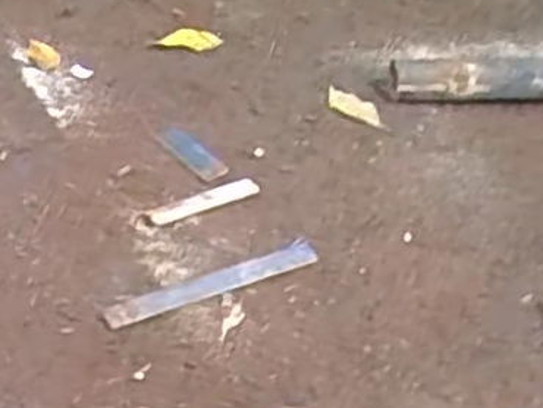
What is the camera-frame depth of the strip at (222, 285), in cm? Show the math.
Opposite edges: (104, 320), (313, 250)
Real size parallel to the image plane ≈ 22.0 cm
Apparent size = √((313 − 104)² + (320 − 250)²) = 220 px
Focal length ≈ 920 px
Distance = focal length × real size ÷ apparent size = 920 × 22.0 ÷ 220 = 92.0 cm
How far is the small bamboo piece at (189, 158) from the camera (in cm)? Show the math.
Opposite edges: (165, 129), (220, 178)
Real size parallel to the image plane ≈ 8.7 cm
Apparent size = √((220 − 165)² + (178 − 129)²) = 74 px
Distance = focal length × real size ÷ apparent size = 920 × 8.7 ÷ 74 = 108.2 cm
